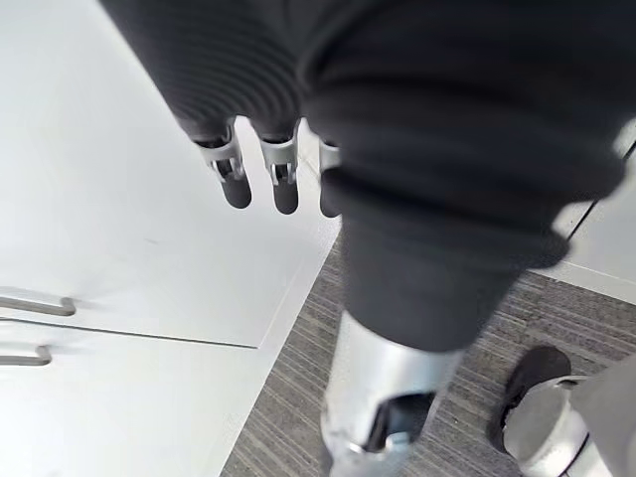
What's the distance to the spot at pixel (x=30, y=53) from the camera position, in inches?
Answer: 9
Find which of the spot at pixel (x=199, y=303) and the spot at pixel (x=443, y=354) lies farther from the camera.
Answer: spot at pixel (x=199, y=303)
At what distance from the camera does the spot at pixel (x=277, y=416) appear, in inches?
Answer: 26
